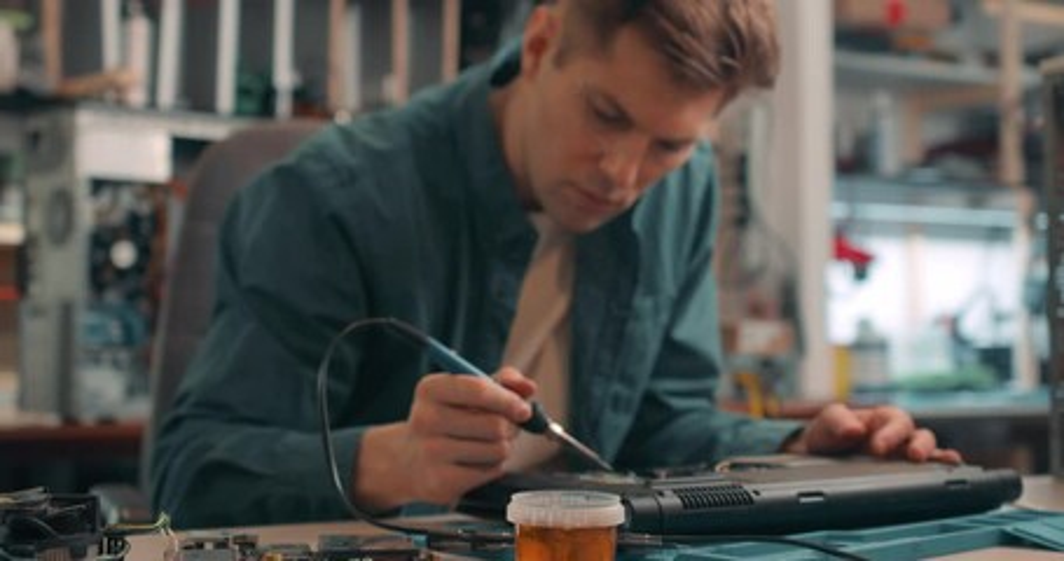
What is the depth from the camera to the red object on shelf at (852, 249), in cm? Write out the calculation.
Opposite edges: (833, 236), (870, 264)
Physical size across the view ≈ 11.0 cm
Size in the image = sqrt((870 - 833)^2 + (264 - 236)^2) = 46 px
Focal length ≈ 1280 px
Depth = focal length * physical size / size in the image = 1280 * 11.0 / 46 = 306.1 cm
